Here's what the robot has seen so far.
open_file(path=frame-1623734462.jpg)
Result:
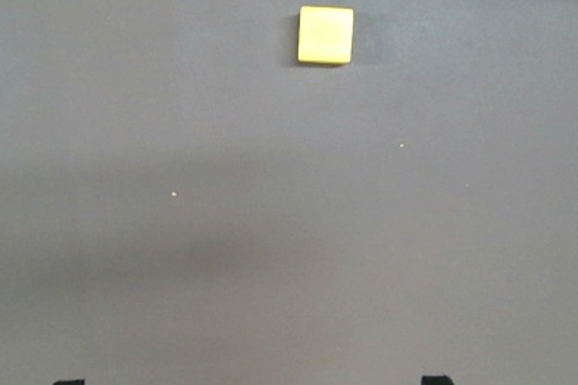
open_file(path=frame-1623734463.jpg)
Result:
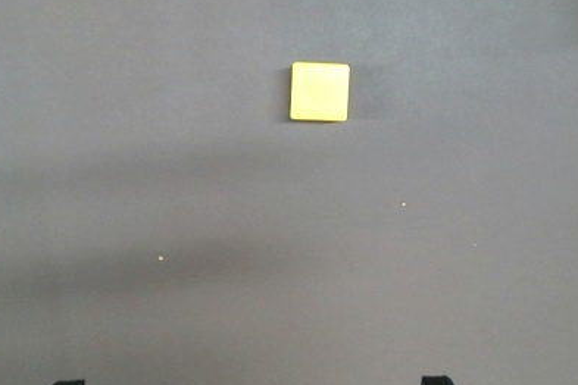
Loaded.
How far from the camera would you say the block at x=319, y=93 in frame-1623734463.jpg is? About 50.1 centimeters.
